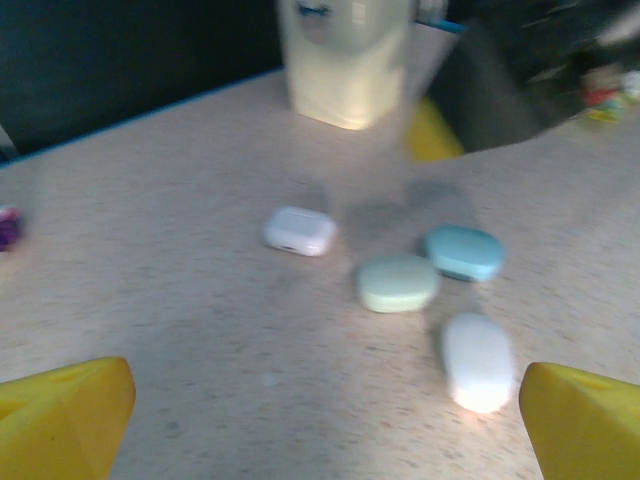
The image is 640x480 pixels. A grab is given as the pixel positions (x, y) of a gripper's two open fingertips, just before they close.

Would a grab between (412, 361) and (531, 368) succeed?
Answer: Yes

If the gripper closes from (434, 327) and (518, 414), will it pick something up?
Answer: Yes

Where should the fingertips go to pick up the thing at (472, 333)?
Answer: [[424, 367], [520, 366]]

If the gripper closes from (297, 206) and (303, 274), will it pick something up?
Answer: Yes

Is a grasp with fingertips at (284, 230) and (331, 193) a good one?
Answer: No

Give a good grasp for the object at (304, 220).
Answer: [[282, 263], [335, 221]]

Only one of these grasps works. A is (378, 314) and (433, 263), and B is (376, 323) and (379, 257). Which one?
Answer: B

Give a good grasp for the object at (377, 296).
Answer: [[388, 250], [408, 333]]

